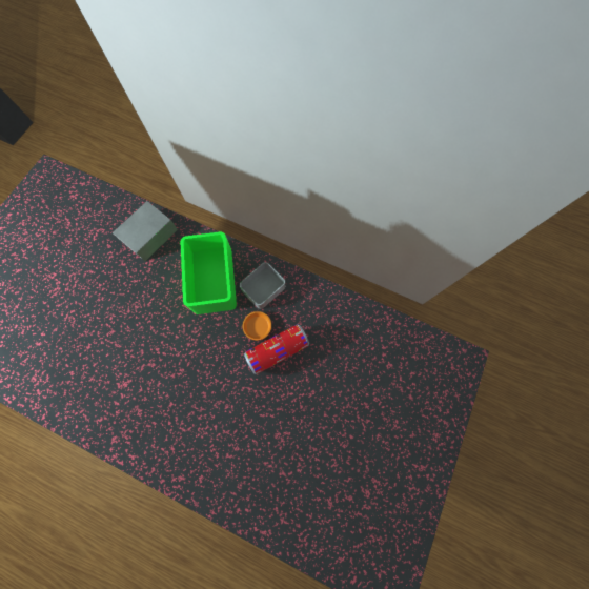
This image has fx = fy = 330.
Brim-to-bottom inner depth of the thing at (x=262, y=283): 33 millimetres
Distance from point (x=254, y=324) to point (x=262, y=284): 98 millimetres
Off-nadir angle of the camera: 17 degrees
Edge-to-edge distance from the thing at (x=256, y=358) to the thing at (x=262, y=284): 76 millimetres
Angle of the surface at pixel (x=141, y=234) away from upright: 90 degrees
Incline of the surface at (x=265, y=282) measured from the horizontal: 0 degrees
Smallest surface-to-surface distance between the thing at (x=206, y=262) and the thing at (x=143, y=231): 69 millimetres
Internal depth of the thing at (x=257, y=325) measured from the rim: 12 millimetres
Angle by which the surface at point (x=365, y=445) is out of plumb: 90 degrees
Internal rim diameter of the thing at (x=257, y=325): 59 millimetres
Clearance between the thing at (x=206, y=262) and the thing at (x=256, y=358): 106 millimetres
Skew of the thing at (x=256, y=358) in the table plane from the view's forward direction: 60 degrees
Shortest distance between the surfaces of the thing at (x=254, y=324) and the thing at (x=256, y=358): 12 millimetres
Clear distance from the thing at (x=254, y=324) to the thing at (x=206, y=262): 37 millimetres
